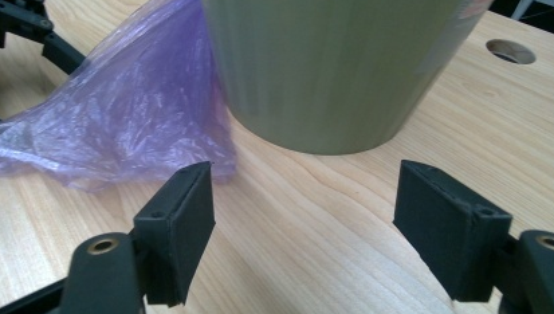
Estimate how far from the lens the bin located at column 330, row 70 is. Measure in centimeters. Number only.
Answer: 15.0
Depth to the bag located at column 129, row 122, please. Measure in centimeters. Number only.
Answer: 18.5
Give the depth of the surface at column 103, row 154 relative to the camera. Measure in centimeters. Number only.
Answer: 17.6
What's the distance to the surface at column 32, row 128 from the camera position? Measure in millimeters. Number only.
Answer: 180
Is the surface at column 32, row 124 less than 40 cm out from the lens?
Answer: Yes
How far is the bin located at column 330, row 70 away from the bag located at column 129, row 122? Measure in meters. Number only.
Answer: 0.128
